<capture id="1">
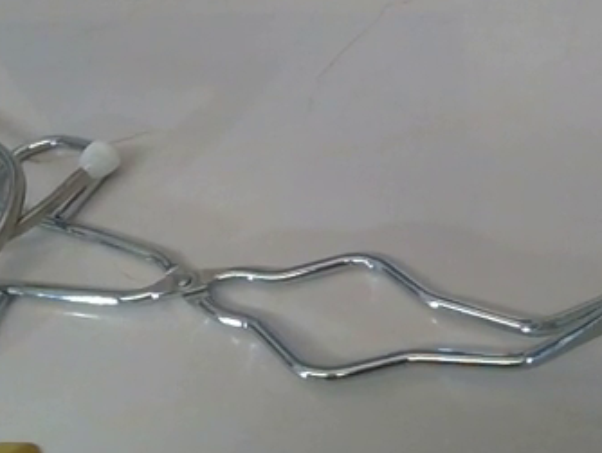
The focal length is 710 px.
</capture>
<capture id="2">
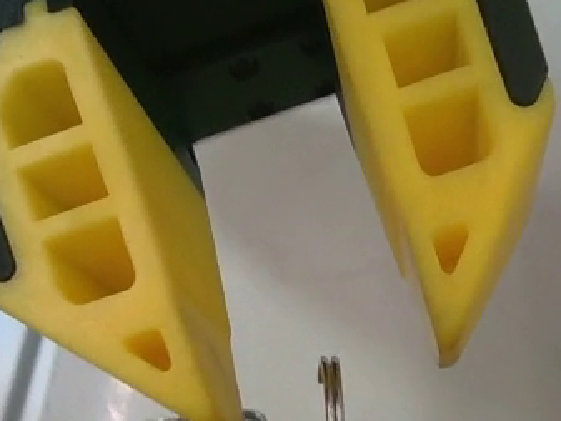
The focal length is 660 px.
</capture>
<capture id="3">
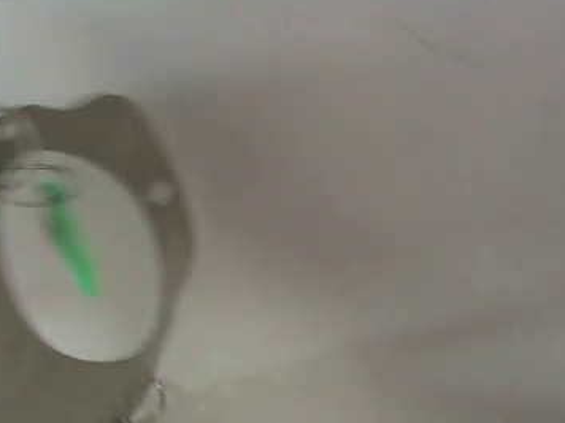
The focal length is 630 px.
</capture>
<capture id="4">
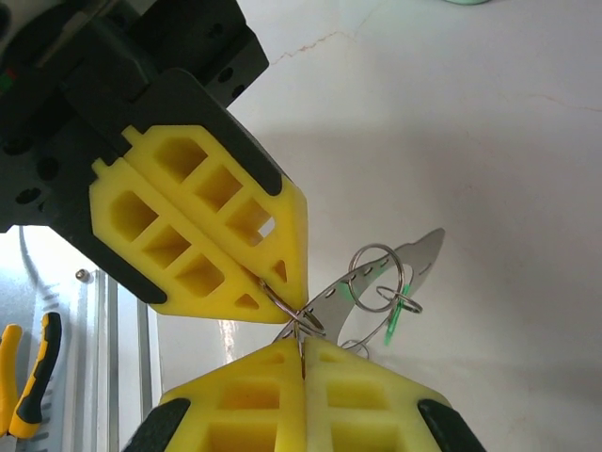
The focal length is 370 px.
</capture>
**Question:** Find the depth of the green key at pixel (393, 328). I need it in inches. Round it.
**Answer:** From the viewpoint of this photo, the green key at pixel (393, 328) is 10 inches away.

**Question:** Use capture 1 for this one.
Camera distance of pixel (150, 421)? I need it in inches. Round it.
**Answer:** In camera coordinates, pixel (150, 421) has a depth of 8 inches.

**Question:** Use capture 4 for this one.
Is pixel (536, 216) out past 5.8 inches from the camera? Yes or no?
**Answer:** yes

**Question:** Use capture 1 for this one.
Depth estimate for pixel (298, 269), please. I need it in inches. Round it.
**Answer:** Seen from the camera, pixel (298, 269) lies at a depth of 8 inches.

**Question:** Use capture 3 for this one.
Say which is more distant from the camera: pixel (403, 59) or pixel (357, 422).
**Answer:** Of pixel (403, 59) and pixel (357, 422), the one with the larger depth is pixel (403, 59).

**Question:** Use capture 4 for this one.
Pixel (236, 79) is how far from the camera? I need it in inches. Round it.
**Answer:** The image puts pixel (236, 79) at a depth of 5 inches.

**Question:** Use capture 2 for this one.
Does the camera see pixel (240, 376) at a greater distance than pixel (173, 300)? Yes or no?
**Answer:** yes

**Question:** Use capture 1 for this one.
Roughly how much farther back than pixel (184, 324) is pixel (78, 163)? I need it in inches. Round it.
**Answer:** Seen from the camera, pixel (78, 163) lies further off than pixel (184, 324) by about 2 inches.

